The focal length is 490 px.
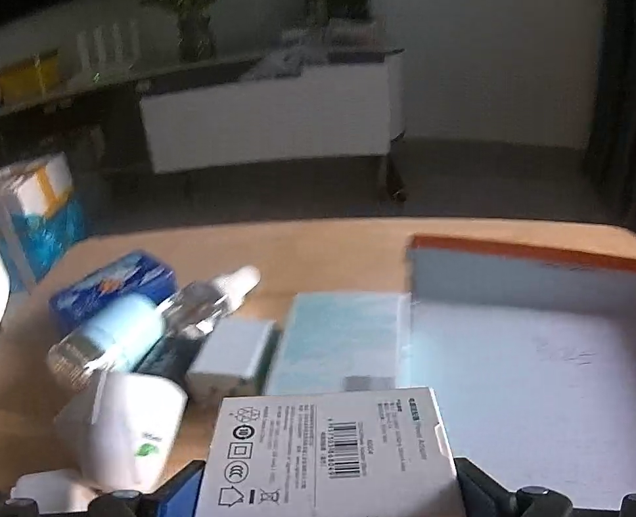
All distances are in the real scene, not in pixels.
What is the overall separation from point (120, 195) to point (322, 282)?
1.34 metres

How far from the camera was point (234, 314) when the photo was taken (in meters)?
0.34

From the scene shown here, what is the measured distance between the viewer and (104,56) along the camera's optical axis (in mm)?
1376

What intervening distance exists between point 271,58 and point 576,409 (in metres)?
1.08

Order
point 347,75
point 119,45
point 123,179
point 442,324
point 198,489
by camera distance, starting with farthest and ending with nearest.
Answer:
point 123,179
point 119,45
point 347,75
point 442,324
point 198,489

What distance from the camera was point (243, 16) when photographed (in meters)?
1.36

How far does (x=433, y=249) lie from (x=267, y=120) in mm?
883

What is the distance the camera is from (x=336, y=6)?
4.252 feet

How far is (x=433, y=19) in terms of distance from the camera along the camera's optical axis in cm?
134.5

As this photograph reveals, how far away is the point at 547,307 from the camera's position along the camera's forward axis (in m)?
0.31

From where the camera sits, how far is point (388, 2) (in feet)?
4.35

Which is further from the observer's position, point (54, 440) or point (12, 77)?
point (12, 77)

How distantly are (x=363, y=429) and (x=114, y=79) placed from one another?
1.34 m

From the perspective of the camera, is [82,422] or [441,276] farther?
[441,276]

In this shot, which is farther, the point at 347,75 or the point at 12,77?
the point at 12,77

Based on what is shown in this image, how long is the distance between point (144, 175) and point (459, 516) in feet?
5.57

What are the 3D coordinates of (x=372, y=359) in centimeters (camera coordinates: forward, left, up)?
(24.1, -2.7, -5.0)

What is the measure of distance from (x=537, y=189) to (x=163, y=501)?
146.0cm

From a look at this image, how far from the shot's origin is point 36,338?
0.33 metres

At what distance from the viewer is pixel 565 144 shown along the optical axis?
151.4cm

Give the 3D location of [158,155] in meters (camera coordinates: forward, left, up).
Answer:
(1.159, 0.390, 0.266)

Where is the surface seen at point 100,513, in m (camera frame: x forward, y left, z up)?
(0.076, 0.042, -0.046)

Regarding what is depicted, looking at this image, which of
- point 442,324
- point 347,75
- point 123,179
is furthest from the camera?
point 123,179
